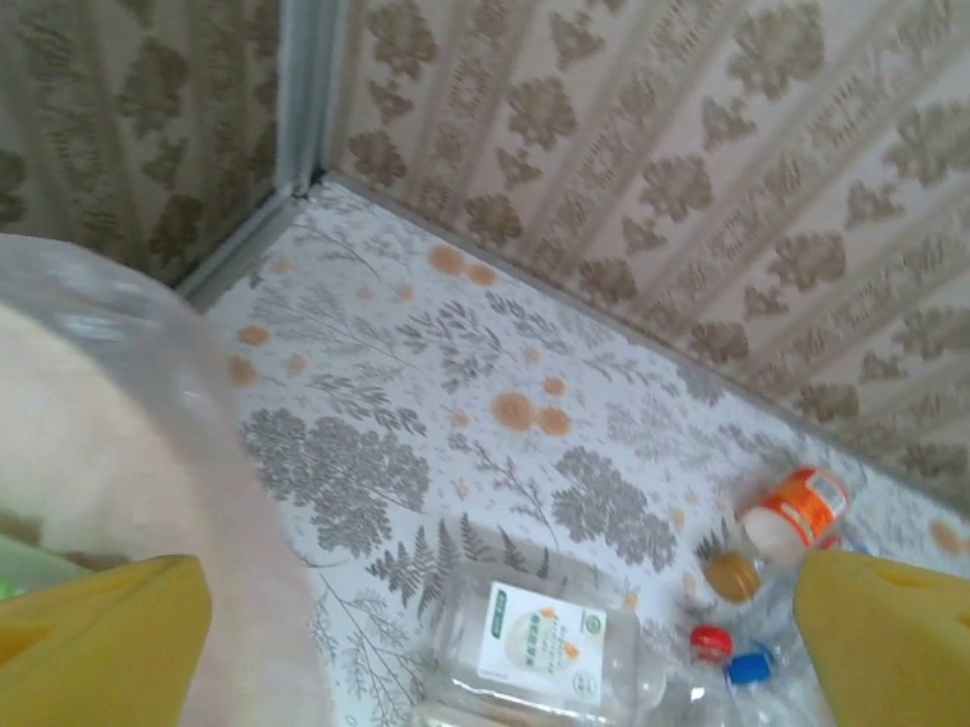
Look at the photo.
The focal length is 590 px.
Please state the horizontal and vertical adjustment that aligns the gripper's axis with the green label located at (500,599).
0.5 centimeters to the right / 24.4 centimeters down
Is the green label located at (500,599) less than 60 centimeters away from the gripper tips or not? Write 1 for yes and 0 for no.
1
